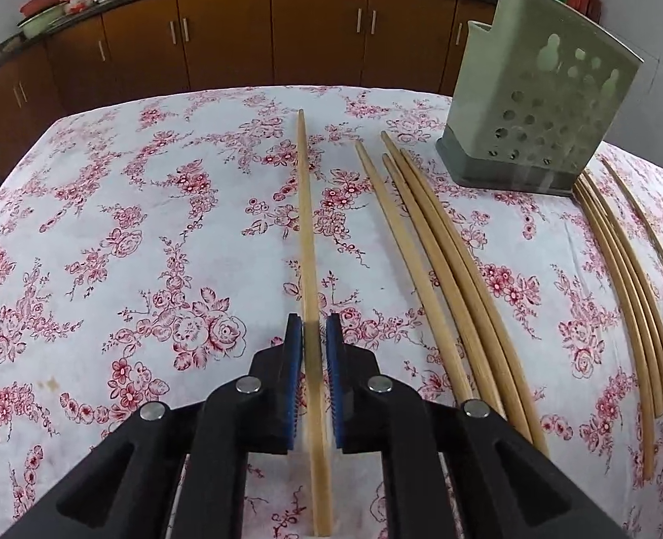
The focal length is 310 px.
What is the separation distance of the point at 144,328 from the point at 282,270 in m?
0.072

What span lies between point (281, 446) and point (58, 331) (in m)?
0.136

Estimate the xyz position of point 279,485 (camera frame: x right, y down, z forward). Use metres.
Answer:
(-0.018, 0.080, 0.094)

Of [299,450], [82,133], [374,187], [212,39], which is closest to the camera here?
[299,450]

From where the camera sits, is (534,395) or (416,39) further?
(416,39)

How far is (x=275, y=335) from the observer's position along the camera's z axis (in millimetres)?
130

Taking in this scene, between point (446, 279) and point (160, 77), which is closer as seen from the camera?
point (446, 279)

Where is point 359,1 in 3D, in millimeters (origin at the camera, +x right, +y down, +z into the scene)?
(125, -1015, 868)

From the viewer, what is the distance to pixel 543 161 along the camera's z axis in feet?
0.596

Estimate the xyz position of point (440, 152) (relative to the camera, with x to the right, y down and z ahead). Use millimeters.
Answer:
(85, -88, 219)

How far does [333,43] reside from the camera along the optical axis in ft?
3.352

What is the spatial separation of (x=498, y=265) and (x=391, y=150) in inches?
4.37

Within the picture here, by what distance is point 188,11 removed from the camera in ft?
2.658

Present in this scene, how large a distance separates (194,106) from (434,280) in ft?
0.807

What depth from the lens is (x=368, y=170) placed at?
19.3cm

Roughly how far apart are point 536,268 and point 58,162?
38.8 cm

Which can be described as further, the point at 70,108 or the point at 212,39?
the point at 70,108

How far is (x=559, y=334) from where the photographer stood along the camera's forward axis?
0.136m

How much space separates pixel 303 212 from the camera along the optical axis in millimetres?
171

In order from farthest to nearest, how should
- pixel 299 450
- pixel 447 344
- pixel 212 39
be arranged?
pixel 212 39 > pixel 447 344 > pixel 299 450

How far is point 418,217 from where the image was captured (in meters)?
0.173

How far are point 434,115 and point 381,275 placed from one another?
0.185 meters

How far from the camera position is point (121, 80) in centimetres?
98.8
